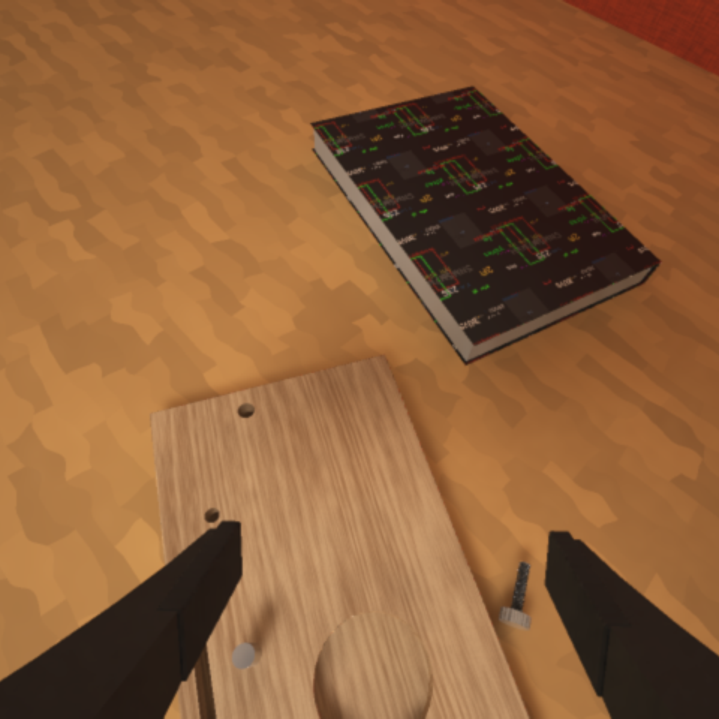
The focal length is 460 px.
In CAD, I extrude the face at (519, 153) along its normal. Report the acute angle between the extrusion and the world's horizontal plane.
90 degrees.
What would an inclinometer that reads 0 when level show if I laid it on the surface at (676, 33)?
90 degrees.
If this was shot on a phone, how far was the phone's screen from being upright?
59 degrees.
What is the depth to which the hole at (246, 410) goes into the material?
1 centimetre.
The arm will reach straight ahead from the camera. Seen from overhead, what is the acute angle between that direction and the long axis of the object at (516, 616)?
19 degrees.
